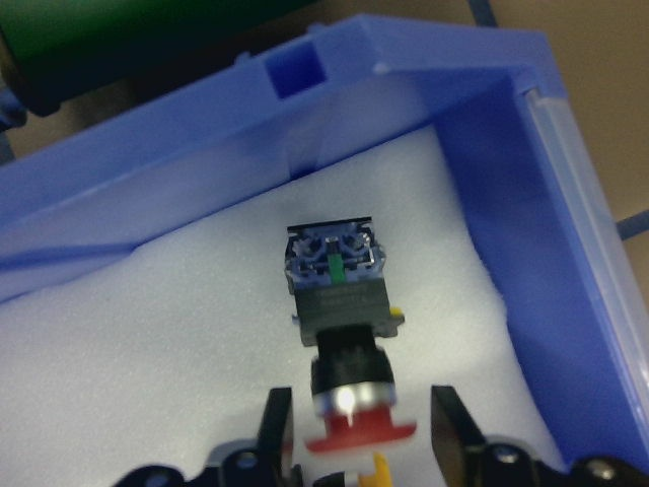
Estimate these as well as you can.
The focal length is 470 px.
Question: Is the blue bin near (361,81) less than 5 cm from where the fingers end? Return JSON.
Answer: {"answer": false}

